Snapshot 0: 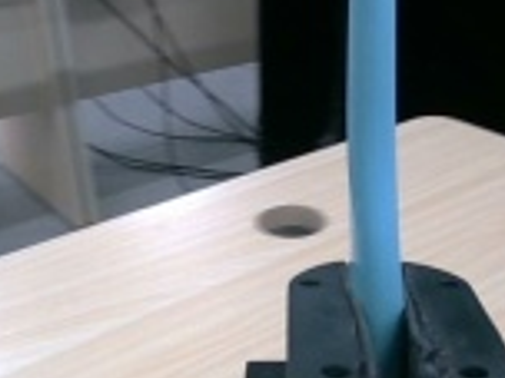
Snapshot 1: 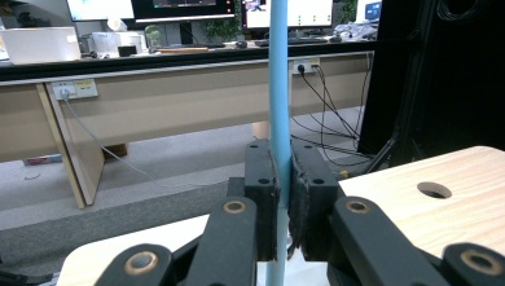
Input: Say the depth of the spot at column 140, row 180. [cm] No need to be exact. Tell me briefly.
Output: 174cm or so.
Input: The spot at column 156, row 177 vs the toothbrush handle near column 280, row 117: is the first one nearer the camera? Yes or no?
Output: no
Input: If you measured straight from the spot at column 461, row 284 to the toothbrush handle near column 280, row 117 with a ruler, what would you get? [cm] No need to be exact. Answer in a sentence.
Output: It's about 6cm.
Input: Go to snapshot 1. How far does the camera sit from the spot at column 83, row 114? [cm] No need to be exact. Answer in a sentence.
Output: It's roughly 133cm from the lens.
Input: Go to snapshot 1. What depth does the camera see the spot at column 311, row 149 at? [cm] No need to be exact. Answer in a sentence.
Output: That's 10cm.
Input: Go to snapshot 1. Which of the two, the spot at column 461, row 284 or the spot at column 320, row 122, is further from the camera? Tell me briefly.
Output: The spot at column 320, row 122.
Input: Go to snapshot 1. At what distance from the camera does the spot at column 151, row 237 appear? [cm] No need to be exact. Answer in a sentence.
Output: Its depth is about 39cm.
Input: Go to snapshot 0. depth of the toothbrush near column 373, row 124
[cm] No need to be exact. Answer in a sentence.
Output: I'd estimate 10cm.
